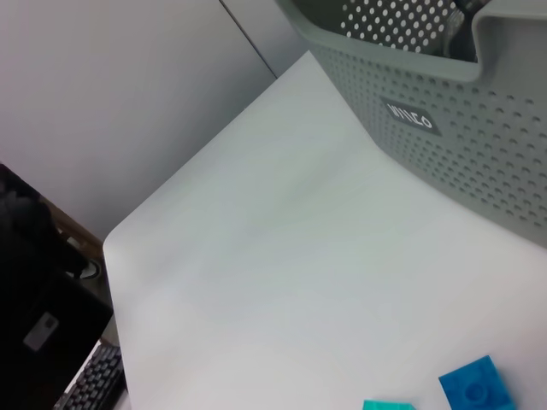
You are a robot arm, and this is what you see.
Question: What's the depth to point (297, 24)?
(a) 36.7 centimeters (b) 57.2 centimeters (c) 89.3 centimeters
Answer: (a)

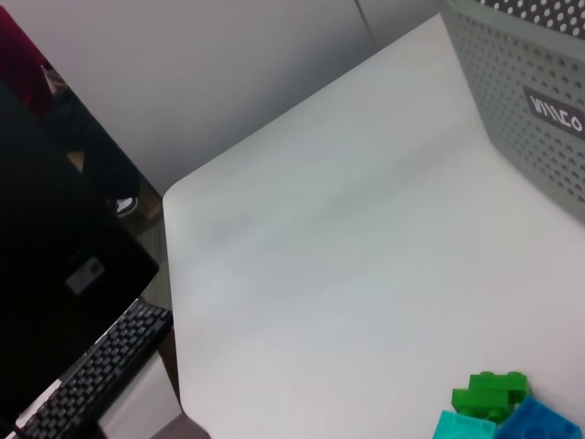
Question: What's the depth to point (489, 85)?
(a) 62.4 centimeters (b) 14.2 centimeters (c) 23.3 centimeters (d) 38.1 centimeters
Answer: (d)

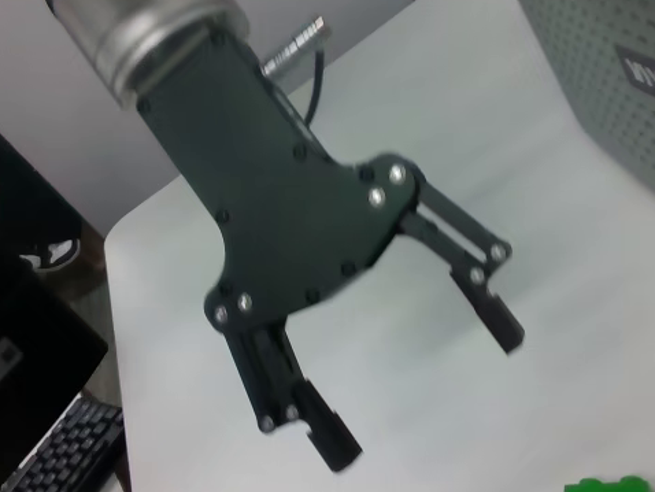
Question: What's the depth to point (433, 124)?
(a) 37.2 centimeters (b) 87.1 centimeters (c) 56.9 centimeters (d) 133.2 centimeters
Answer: (c)

